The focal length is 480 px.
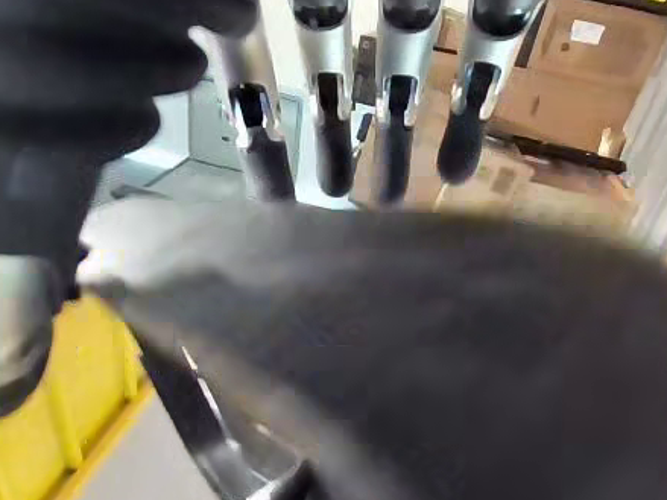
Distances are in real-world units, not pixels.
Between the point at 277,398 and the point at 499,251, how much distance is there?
59 mm

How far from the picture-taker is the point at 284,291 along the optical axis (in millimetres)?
104

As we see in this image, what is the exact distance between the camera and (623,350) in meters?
0.089

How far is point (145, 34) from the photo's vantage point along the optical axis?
0.063 metres

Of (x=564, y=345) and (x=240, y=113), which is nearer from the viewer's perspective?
(x=564, y=345)

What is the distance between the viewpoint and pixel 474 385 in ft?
0.283

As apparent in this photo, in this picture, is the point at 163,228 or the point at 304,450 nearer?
the point at 304,450

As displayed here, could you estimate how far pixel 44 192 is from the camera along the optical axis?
6.8cm

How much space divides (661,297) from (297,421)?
3.14 inches

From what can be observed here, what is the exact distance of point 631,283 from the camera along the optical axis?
0.333ft

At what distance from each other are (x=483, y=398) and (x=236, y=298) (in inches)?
2.11

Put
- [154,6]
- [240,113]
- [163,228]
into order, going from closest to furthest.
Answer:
[154,6] → [163,228] → [240,113]

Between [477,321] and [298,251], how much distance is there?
43mm

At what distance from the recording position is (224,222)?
11.9 centimetres

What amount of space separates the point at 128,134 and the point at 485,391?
2.84 inches

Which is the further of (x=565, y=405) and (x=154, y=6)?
(x=565, y=405)

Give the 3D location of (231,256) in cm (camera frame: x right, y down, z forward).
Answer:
(-2.4, 0.1, 11.2)

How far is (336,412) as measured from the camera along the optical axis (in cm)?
8.4

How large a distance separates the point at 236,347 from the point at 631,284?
8.4cm

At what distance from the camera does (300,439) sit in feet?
0.283

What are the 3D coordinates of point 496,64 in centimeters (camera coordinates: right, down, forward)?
(4.8, -5.5, 14.2)

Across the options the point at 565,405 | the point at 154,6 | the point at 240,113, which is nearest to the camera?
the point at 154,6

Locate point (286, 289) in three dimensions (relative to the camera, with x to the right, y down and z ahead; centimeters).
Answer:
(-1.0, 0.9, 10.4)
